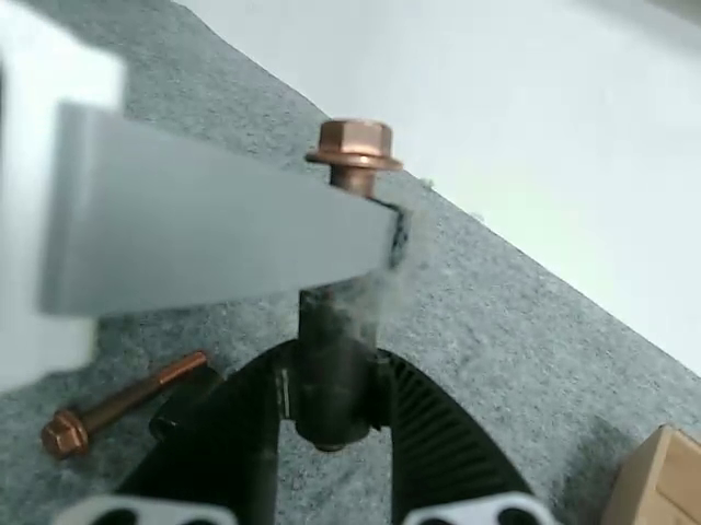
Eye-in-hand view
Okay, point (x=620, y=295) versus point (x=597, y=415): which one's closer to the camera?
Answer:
point (x=597, y=415)
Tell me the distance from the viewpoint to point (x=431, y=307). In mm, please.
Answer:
347 millimetres
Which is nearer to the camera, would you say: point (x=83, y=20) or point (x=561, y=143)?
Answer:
point (x=561, y=143)
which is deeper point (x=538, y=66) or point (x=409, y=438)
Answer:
point (x=538, y=66)
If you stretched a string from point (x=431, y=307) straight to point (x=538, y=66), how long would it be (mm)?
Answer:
228 millimetres
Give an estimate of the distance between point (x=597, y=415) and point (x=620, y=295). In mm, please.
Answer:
145 millimetres
